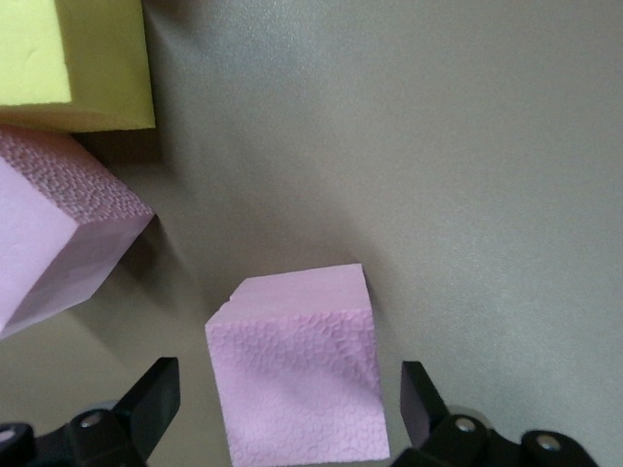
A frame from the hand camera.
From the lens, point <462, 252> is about 18.5 cm away.
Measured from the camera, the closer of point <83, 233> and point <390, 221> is point <83, 233>.
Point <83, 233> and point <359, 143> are 12.4 cm apart.
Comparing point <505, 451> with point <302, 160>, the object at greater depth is point <302, 160>.
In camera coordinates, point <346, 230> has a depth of 18.7 cm.
